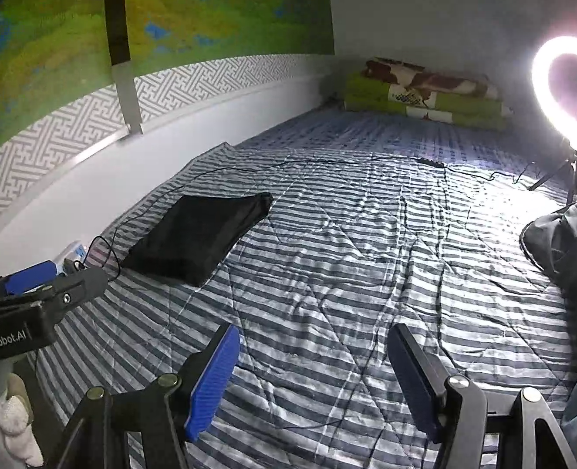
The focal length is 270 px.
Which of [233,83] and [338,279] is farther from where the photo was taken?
[233,83]

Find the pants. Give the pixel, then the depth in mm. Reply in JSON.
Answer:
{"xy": [200, 235], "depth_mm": 466}

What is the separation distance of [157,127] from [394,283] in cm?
73.9

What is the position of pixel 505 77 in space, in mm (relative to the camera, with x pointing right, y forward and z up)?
(1237, 996, 981)

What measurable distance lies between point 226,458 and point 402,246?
1.227 ft

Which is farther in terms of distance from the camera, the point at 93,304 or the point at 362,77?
the point at 362,77

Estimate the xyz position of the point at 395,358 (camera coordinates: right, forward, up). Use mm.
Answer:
(45, 99, -52)

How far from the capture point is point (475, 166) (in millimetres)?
609

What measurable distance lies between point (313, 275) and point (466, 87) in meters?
1.25

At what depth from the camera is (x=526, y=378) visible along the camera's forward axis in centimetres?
17.7

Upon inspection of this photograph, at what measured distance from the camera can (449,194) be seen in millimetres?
495

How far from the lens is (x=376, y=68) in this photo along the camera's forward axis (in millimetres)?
1119

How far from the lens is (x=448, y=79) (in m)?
0.97

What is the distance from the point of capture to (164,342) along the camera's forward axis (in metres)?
0.32

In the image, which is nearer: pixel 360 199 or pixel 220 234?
pixel 220 234

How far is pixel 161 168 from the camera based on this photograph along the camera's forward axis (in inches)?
29.49

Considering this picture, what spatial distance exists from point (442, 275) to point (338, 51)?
66.45 inches

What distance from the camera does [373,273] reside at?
0.35m
